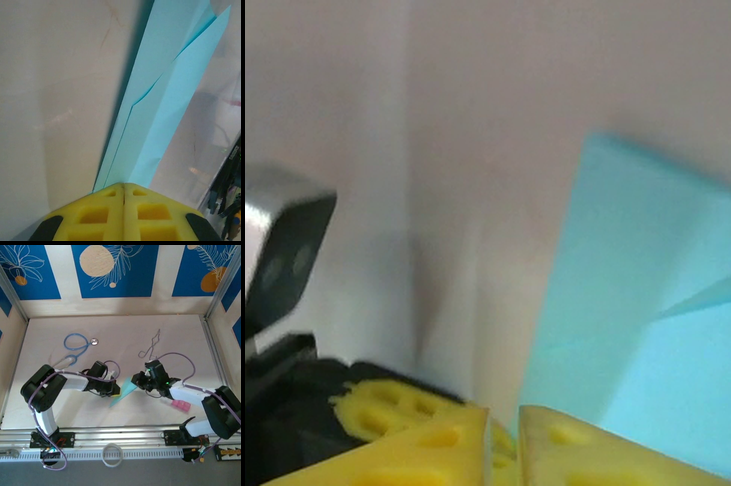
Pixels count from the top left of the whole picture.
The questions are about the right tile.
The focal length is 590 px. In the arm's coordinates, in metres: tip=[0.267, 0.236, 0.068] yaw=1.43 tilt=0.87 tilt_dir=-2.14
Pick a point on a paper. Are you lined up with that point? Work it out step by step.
Paper: pixel (727, 331)
Going straight down, the gripper lands at: (695, 350)
Offset right in the image ≈ 0.007 m
Offset up in the image ≈ 0.006 m
Image right, in the arm's axes = (cos(yaw), sin(yaw)) = (cos(1.43), sin(1.43)) = (0.140, 0.990)
Image up, in the arm's axes = (-sin(yaw), cos(yaw)) = (-0.990, 0.140)
Move = offset right × image right + offset up × image up = 0.007 × (0.140, 0.990) + 0.006 × (-0.990, 0.140) = (-0.005, 0.008) m
Target = tip + move = (0.267, 0.236) + (-0.005, 0.008) = (0.262, 0.244) m
Length of the move = √((-0.005)² + 0.008²) = 0.009 m
Lined up (within 0.02 m)? 0.009 < 0.02, so yes
